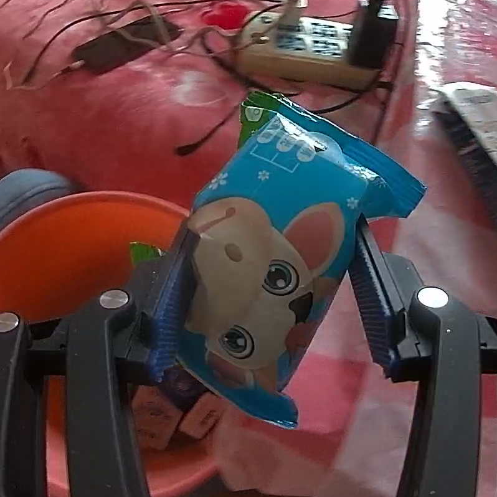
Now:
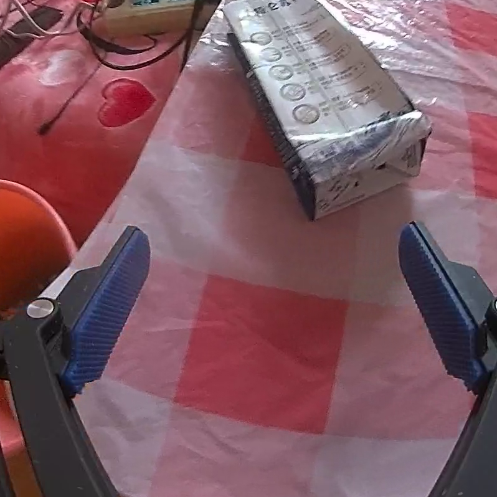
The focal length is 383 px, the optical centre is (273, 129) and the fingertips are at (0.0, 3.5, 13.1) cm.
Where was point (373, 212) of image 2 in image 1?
out of view
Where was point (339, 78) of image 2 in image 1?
out of view
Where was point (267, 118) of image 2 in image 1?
[486, 191]
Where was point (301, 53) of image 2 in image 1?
out of view
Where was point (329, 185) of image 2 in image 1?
out of view
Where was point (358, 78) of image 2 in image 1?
out of view
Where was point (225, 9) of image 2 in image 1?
[444, 92]
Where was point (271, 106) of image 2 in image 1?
out of view
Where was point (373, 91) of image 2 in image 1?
out of view
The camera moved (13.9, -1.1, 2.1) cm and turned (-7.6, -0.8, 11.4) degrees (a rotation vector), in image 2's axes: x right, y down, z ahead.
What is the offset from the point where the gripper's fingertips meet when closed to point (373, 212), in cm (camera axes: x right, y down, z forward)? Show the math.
Match in image 1: out of view, so can't triangulate
Depth ≈ 16.0 cm
Right of the camera ≈ 4.3 cm
Down from the camera ≈ 3.6 cm
From the fingertips = (right, down, depth) - fingertips = (4.3, 3.6, 16.0) - (0.0, 3.5, 13.1) = (4.3, 0.1, 2.9) cm
Between the fingers? no
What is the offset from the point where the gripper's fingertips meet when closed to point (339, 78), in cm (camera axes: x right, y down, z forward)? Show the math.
Match in image 1: out of view, so can't triangulate
Depth ≈ 17.2 cm
Right of the camera = (x - centre x) * depth / focal length = (339 - 273) * 17.2 / 383 = 3.0 cm
Down from the camera = (y - centre y) * depth / focal length = (78 - 129) * 17.2 / 383 = -2.3 cm
From the fingertips = (right, down, depth) - fingertips = (3.0, -2.3, 17.2) - (0.0, 3.5, 13.1) = (3.0, -5.8, 4.1) cm
Between the fingers? no
